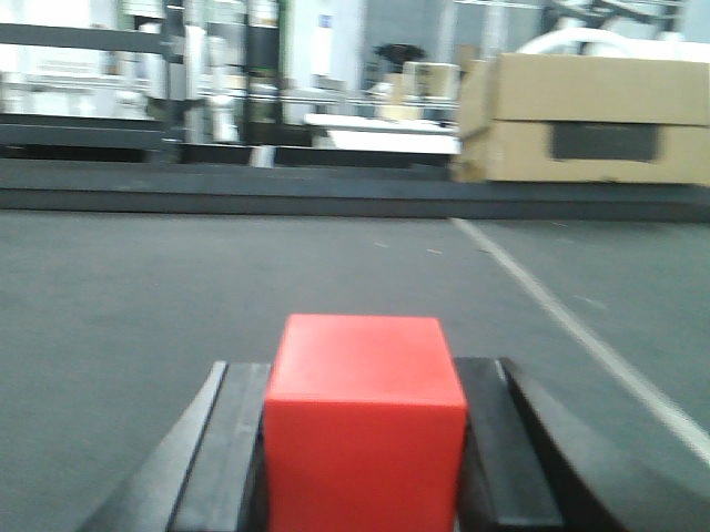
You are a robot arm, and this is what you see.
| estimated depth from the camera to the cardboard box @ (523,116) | 114.3 cm |
